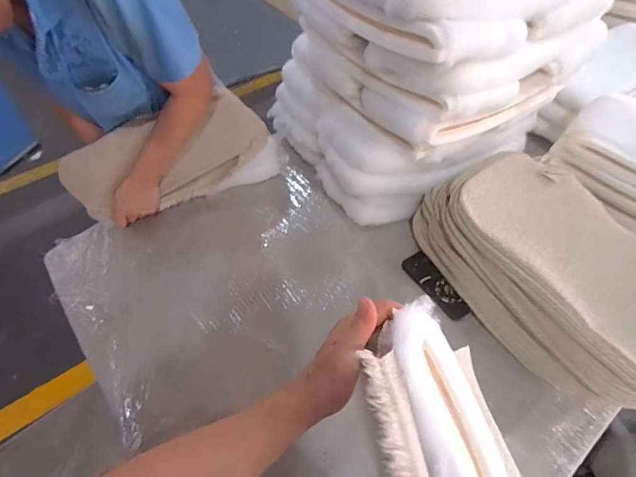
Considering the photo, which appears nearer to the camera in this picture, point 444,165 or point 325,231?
point 444,165

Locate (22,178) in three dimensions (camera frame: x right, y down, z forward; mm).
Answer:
(-1554, -317, 2112)

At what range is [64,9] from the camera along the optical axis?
1.863ft

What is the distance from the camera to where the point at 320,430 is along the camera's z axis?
2.165 feet

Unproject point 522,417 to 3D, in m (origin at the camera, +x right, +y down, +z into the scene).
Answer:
(0.350, 0.306, 0.686)

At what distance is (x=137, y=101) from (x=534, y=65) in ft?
2.39

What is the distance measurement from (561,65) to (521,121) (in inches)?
5.25

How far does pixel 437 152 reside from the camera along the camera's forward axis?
29.19 inches

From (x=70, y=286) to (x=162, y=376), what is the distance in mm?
304

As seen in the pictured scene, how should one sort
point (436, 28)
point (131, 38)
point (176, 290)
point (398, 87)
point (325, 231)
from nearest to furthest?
point (436, 28)
point (131, 38)
point (398, 87)
point (176, 290)
point (325, 231)

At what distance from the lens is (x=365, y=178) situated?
83.8 cm

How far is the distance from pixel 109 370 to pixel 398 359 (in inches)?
22.86

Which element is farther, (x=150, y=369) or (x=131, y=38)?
(x=150, y=369)

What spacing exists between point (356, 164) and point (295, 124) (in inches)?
9.50

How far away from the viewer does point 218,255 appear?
0.88 meters

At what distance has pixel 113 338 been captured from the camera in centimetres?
76.4

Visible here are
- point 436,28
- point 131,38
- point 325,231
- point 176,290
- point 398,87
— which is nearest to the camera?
point 436,28

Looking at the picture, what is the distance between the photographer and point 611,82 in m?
1.08

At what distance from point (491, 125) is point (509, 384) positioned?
1.619ft

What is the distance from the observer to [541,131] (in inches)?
42.39

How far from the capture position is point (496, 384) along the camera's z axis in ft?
2.33

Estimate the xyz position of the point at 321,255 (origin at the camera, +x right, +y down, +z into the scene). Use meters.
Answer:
(0.008, 0.038, 0.907)

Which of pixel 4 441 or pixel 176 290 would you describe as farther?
pixel 4 441
